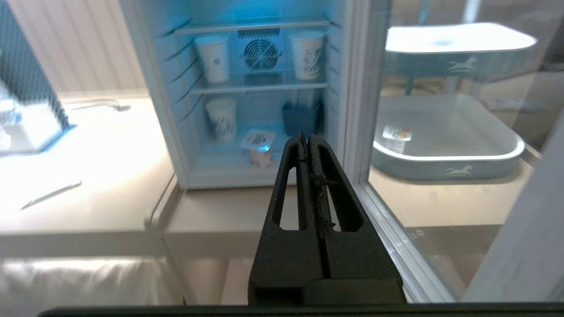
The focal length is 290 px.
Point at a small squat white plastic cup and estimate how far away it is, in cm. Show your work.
Pixel: (220, 107)
Endpoints: (220, 141), (221, 98)
Span in the image = sqrt((221 - 220)**2 + (141 - 98)**2) = 43 px
Real span ~ 10.6 cm
Depth = focal length * real span / span in the image = 290 * 10.6 / 43 = 71.5 cm
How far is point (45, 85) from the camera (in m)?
0.85
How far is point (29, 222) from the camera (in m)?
0.59
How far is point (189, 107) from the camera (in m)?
0.60
